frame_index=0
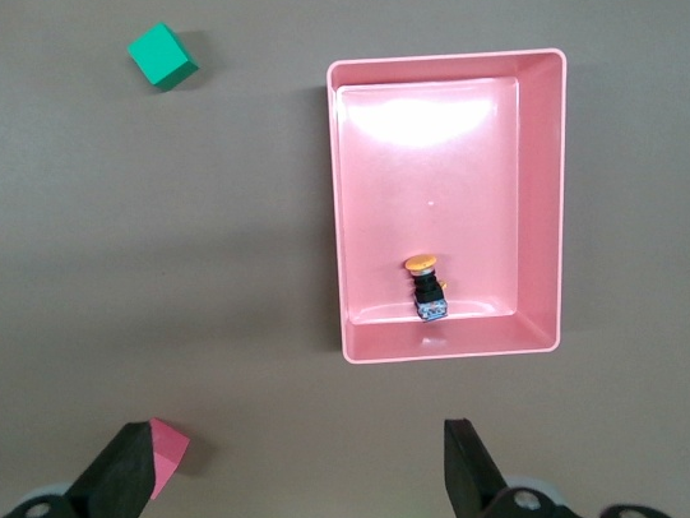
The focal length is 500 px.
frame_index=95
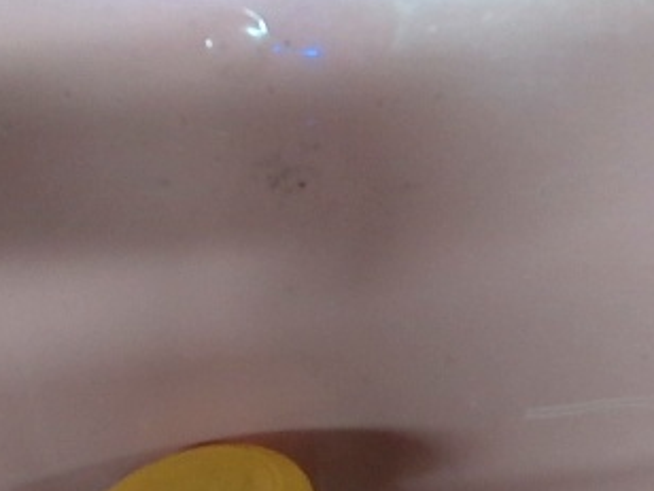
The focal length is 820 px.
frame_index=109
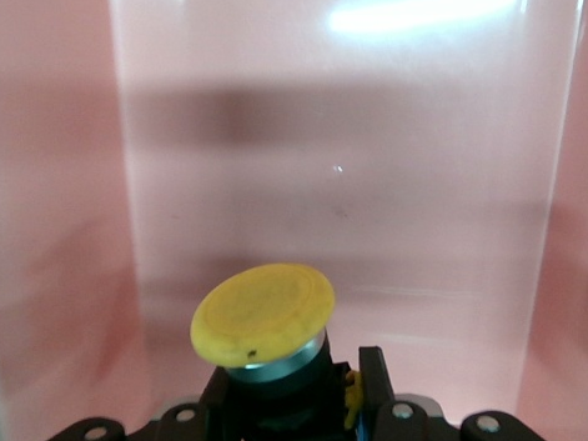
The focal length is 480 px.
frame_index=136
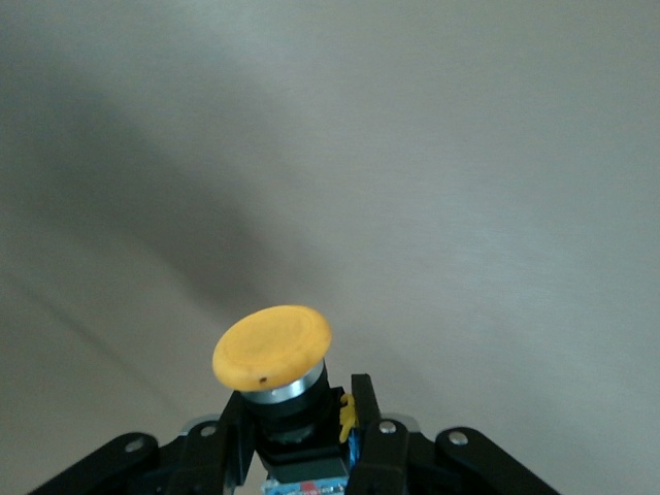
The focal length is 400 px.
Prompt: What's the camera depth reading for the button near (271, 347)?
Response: about 12.8 centimeters

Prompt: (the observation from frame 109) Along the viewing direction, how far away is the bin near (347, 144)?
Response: about 23.7 centimeters

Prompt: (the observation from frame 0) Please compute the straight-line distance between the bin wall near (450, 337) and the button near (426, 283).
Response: about 7.0 centimeters

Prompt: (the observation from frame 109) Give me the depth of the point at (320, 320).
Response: about 12.6 centimeters

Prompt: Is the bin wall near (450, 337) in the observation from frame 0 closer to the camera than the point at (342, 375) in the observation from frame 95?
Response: nope

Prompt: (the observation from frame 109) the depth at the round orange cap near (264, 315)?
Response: about 12.8 centimeters

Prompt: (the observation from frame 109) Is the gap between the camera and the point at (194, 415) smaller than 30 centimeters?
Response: yep

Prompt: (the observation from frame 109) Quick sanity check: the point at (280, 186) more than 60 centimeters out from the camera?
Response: nope

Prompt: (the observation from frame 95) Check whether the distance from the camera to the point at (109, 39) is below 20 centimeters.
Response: yep

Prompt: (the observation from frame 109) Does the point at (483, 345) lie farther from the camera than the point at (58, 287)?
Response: yep

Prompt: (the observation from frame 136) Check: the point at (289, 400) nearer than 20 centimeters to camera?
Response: yep

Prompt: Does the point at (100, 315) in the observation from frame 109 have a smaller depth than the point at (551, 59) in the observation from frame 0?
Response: yep

